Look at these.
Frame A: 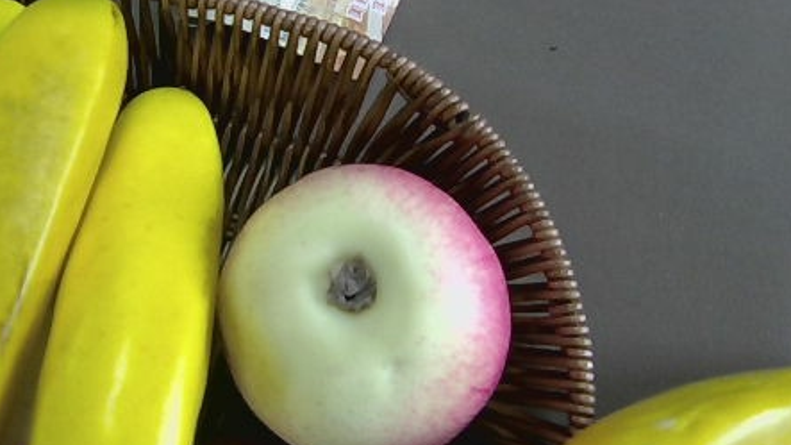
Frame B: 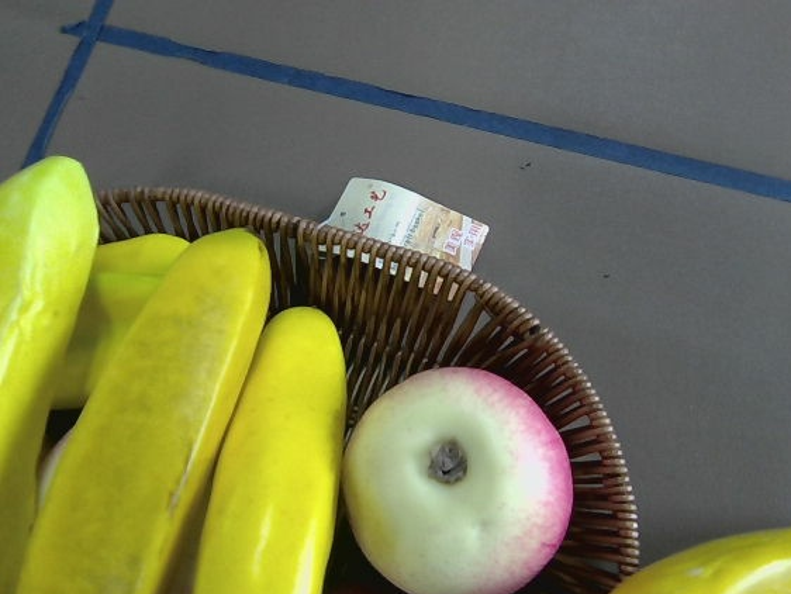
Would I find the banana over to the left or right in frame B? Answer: Left.
